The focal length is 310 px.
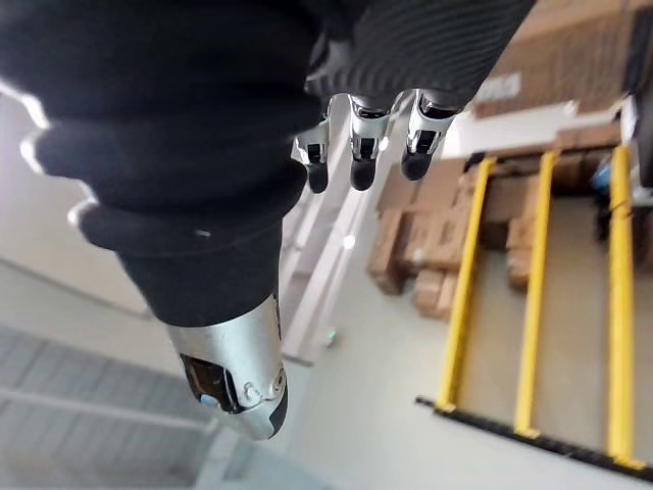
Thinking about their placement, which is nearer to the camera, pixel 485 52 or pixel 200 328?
pixel 485 52

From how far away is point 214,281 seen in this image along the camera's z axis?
2.71 inches

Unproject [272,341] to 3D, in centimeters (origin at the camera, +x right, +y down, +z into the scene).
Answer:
(-2.0, 3.7, 13.2)

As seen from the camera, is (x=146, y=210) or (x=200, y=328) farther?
(x=200, y=328)

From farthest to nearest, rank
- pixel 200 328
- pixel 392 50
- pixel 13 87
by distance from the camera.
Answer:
pixel 200 328 → pixel 392 50 → pixel 13 87

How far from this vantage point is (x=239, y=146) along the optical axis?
0.050m

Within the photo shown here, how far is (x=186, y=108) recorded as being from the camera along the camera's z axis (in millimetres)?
45

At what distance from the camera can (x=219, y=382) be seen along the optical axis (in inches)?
4.96

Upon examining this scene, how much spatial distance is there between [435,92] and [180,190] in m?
0.068

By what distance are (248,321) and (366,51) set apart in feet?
0.303

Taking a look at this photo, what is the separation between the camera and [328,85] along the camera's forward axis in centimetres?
7.0

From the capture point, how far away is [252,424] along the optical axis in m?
0.147

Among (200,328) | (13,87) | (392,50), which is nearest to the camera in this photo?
(13,87)

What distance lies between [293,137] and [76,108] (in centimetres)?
3.2

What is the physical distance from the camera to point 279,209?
0.197 feet

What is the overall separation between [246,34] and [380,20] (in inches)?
1.06

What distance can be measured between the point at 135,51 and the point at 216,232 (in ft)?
0.090

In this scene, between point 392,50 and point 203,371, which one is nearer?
point 392,50

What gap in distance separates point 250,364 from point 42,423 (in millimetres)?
2649

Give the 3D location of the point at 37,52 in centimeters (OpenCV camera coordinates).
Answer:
(-3.5, -2.5, 3.7)

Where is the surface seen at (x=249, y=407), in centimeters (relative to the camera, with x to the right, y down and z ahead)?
(-3.1, 6.8, 13.8)

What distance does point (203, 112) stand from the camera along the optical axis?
4.6cm

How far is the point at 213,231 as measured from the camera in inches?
2.14
